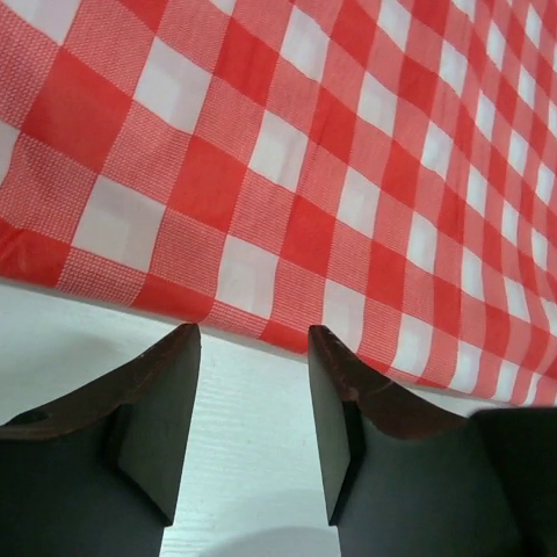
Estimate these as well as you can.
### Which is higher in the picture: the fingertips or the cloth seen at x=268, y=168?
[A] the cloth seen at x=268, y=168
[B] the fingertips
A

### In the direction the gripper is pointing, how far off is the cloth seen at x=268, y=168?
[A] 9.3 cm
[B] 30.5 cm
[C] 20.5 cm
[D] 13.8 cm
A

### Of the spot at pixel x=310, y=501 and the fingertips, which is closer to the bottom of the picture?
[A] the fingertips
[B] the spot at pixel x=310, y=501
B

